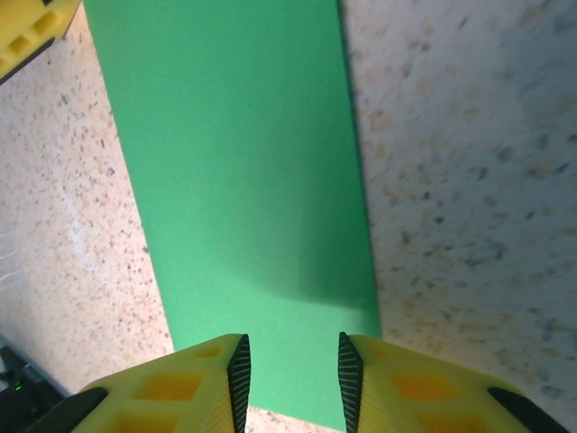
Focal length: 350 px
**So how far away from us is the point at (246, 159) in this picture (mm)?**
103 millimetres

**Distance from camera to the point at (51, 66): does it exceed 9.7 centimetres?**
yes

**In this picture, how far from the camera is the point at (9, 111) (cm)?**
19 centimetres

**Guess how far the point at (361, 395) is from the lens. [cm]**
7 centimetres

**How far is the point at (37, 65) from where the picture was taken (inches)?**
6 inches

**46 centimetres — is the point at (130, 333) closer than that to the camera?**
yes

